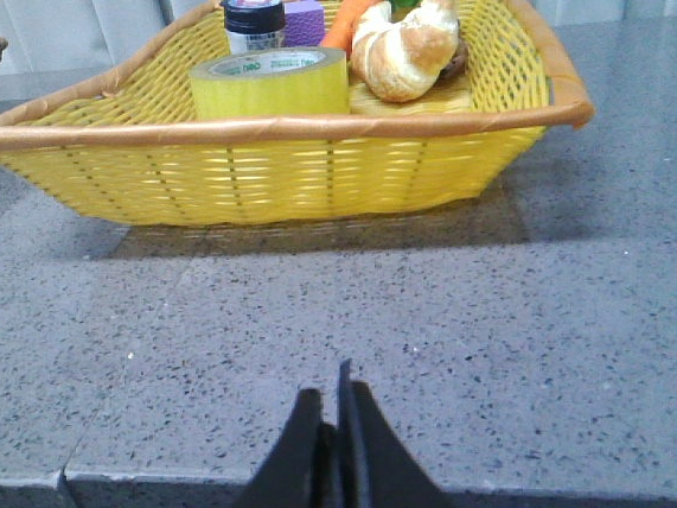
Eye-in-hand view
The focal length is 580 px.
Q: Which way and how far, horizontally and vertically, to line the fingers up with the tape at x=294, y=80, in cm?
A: 2.4 cm left, then 5.4 cm up
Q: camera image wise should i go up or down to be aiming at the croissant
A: up
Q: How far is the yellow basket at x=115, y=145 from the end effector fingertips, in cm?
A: approximately 19.6 cm
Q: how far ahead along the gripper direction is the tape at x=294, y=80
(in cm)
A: approximately 29.0 cm
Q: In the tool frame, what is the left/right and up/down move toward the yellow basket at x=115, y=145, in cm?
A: 9.7 cm left, then 3.1 cm up
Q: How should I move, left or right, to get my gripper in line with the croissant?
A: right
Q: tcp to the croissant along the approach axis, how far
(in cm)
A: approximately 37.2 cm
